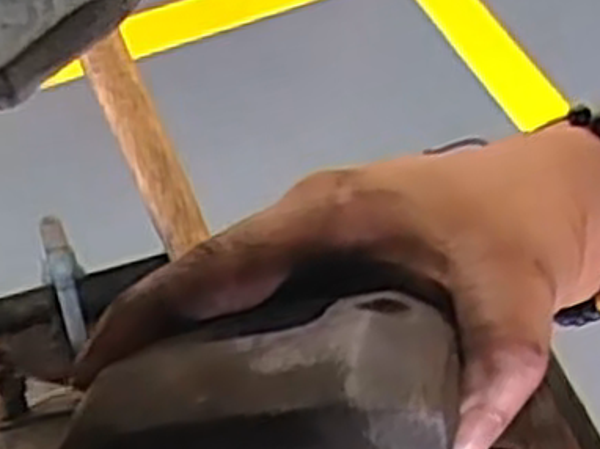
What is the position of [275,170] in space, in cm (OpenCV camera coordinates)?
(-4.5, -10.0, 211.1)

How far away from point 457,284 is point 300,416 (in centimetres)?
7.1

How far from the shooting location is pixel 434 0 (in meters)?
2.156

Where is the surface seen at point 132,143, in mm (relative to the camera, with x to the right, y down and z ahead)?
(-97, -47, 660)

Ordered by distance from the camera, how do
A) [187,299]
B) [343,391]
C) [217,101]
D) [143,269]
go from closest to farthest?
[343,391], [187,299], [143,269], [217,101]

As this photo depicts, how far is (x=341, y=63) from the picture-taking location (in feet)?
6.856

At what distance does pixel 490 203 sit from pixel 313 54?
1763 millimetres

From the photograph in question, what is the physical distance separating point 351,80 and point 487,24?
1.082ft

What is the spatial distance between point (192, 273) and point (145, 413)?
54mm

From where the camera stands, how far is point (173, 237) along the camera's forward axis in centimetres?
67.4

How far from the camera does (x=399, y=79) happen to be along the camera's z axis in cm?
216.3

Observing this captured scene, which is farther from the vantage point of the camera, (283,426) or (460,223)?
(460,223)

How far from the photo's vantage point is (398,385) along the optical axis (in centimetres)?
23.8

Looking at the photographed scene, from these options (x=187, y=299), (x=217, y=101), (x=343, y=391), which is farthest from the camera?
(x=217, y=101)

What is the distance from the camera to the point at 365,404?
23.3 centimetres

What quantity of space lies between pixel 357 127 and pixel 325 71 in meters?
0.153

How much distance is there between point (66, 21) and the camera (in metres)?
0.326

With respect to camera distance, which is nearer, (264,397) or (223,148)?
(264,397)

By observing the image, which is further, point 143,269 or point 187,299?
point 143,269

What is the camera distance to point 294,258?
30.3cm

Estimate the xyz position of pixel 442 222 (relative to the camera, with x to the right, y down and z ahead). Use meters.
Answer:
(0.038, -0.001, 0.303)

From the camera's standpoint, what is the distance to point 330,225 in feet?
1.004

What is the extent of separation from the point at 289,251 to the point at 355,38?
1.814 meters
